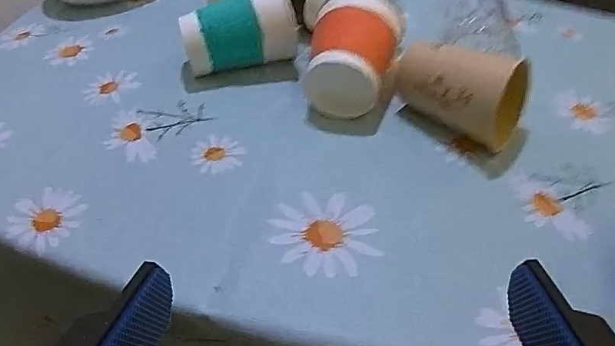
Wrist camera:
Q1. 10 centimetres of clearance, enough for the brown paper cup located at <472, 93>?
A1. Yep

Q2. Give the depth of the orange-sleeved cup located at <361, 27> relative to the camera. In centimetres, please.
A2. 35.0 centimetres

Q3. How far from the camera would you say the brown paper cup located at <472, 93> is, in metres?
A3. 0.308 metres

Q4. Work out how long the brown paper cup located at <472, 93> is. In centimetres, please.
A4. 9.9 centimetres

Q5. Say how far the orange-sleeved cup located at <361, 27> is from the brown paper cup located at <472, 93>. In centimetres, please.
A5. 9.9 centimetres

